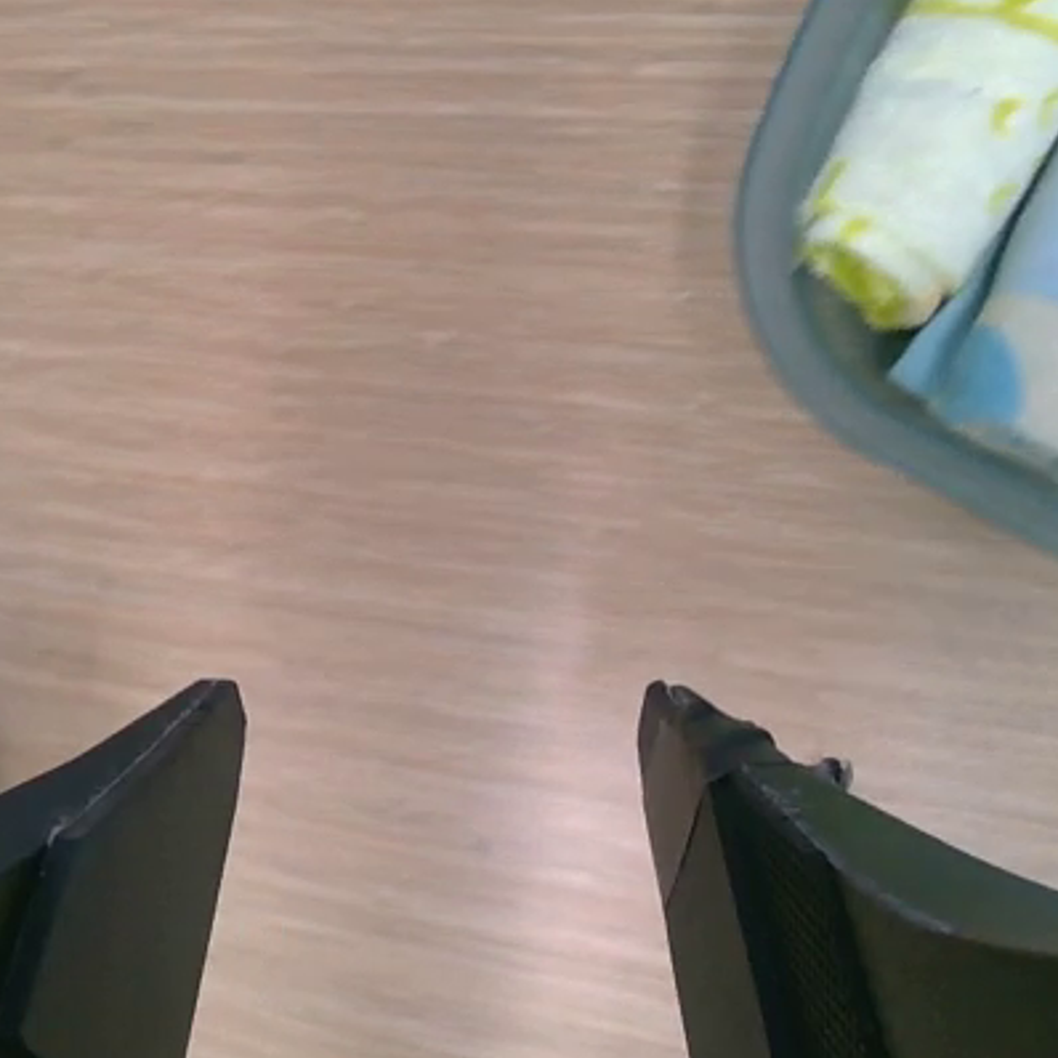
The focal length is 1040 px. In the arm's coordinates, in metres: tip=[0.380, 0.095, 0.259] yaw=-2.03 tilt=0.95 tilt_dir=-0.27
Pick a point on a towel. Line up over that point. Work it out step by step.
Towel: at (1003, 35)
Spot straight below the gripper: (610, 663)
Offset right in the picture ≈ 0.119 m
Offset up in the picture ≈ 0.181 m
Picture right, in the arm's axes = (cos(yaw), sin(yaw)) = (cos(-2.03), sin(-2.03)) = (-0.443, -0.896)
Picture up, in the arm's axes = (-sin(yaw), cos(yaw)) = (0.896, -0.443)
Move = offset right × picture right + offset up × picture up = 0.119 × (-0.443, -0.896) + 0.181 × (0.896, -0.443) = (0.109, -0.187) m
New position = tip + move = (0.380, 0.095) + (0.109, -0.187) = (0.489, -0.092) m
Distance to move = √(0.109² + (-0.187)²) = 0.216 m
Lined up before the move (within 0.02 m)? 0.216 ≥ 0.02, so no
